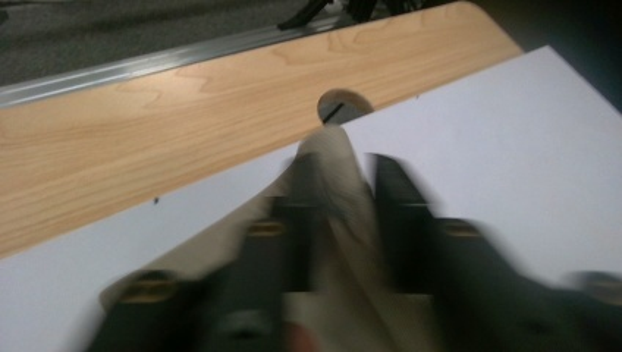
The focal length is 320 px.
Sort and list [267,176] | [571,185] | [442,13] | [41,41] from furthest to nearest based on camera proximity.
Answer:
[41,41]
[442,13]
[571,185]
[267,176]

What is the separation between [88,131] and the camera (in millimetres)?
201

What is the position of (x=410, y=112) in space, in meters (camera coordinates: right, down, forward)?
(0.076, -0.049, 0.244)

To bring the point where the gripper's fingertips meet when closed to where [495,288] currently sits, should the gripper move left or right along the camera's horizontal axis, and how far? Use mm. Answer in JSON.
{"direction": "right", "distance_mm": 23}

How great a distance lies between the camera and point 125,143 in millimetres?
203

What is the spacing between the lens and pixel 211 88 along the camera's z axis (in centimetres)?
23.7

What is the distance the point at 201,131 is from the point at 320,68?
0.382 feet

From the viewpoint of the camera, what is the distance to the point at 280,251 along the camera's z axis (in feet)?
0.222

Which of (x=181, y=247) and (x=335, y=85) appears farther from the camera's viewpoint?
(x=335, y=85)

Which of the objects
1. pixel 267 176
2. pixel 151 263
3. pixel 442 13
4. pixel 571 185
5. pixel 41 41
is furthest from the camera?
pixel 41 41

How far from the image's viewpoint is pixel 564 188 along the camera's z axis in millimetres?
244

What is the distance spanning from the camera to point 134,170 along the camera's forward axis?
196mm

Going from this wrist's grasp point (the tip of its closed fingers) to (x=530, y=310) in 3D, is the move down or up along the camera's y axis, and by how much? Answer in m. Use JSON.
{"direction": "down", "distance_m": 0.020}

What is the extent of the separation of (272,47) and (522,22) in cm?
32.1

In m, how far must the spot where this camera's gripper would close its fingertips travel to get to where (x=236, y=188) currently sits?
0.089

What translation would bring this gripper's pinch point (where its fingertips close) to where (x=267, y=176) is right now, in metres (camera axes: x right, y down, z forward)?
(-0.036, -0.002, 0.080)

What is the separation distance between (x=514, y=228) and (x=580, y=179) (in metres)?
0.090

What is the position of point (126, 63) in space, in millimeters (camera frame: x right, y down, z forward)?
(-603, -369, 1036)

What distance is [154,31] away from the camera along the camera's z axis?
1.140 meters

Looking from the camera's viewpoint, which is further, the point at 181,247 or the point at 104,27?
the point at 104,27

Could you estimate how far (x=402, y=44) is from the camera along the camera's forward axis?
1.027 feet

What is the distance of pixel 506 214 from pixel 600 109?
18.6 centimetres

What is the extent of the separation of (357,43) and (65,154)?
24.7 cm

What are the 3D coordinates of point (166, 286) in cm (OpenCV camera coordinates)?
(-2.9, 2.2, 6.3)

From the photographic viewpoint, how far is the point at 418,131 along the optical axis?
237 mm

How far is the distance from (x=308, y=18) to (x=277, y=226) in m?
1.362

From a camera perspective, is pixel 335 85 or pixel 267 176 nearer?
pixel 267 176
